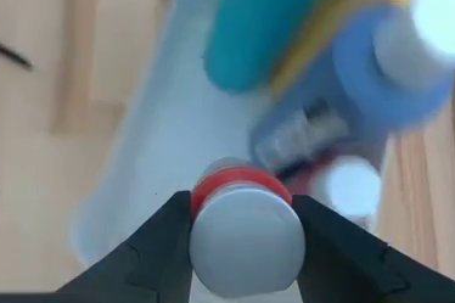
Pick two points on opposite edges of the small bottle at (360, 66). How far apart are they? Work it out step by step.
Real span ≈ 4.2 cm
Opposite edges: (345, 30), (389, 133)
Span in pixels = √((389 − 345)² + (133 − 30)²) = 112 px
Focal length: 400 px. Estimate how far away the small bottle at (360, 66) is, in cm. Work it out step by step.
Depth = focal length × real span ÷ span in pixels = 400 × 4.2 ÷ 112 = 15.0 cm
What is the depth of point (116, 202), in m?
0.258
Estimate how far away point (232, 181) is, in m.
0.106
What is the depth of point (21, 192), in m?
0.251
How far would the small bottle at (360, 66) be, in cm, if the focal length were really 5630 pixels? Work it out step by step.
Depth = focal length × real span ÷ span in pixels = 5630 × 4.2 ÷ 112 = 211.1 cm
